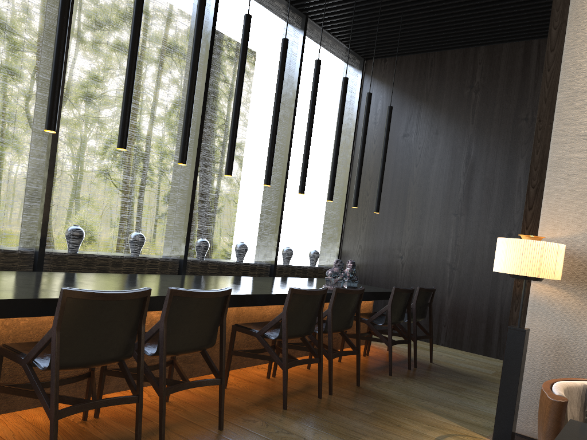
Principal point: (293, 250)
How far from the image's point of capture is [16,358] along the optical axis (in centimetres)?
232

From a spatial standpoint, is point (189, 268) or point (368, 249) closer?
point (189, 268)

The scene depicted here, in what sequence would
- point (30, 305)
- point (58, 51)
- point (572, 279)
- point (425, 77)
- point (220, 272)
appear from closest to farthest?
point (30, 305)
point (58, 51)
point (572, 279)
point (220, 272)
point (425, 77)

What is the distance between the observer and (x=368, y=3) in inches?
228

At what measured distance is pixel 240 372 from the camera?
4.19 metres

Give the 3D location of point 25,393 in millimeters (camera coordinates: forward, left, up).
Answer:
(2389, 1261, -677)

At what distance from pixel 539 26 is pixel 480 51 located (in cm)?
82

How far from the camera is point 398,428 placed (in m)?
3.34

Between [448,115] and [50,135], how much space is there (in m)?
4.94

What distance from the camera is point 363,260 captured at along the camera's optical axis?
7.42m

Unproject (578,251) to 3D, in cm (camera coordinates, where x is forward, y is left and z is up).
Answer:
(313, -176, -1)

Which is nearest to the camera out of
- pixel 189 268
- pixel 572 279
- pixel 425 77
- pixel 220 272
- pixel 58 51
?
pixel 58 51

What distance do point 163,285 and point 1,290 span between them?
3.95 ft

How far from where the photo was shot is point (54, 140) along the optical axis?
4037 millimetres

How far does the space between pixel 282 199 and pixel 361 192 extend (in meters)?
1.60

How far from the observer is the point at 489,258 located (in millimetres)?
6362

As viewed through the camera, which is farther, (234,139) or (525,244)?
(234,139)

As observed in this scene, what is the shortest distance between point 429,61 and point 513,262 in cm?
490

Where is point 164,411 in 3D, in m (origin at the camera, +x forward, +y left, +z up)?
(2.61, 0.66, -0.83)

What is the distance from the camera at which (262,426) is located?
308 cm

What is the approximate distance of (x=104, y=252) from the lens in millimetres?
4567

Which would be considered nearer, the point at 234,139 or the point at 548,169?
the point at 548,169

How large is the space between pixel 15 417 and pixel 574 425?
277 cm
